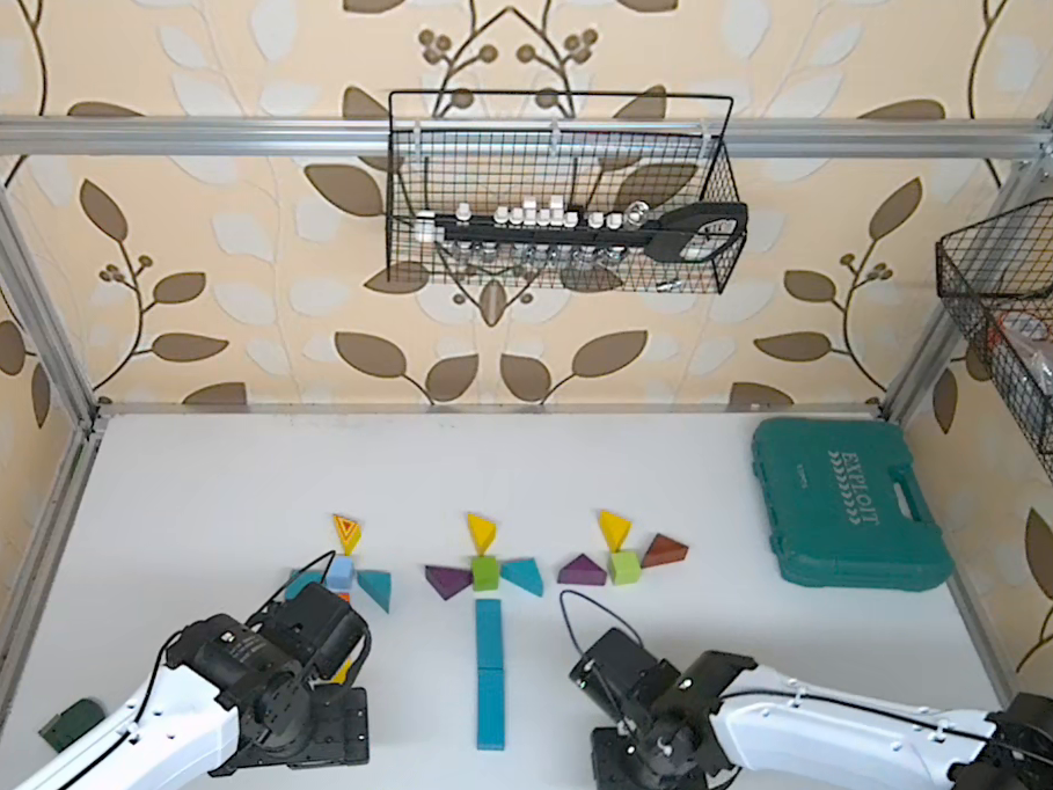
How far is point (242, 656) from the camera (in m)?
0.566
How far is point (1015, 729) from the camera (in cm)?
47.6
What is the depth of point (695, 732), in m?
0.637
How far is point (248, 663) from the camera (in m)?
0.563
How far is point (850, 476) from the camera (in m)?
1.081
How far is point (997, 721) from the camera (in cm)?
48.8
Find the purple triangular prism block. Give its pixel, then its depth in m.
(447, 580), 1.034 m
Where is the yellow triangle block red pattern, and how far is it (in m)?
(349, 532), 1.064 m
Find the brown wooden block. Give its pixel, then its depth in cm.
(664, 549), 104.4 cm
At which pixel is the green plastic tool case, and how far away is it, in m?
(845, 504), 1.057 m
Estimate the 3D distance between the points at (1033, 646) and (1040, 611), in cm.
4.5
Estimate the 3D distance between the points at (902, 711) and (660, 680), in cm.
21.1
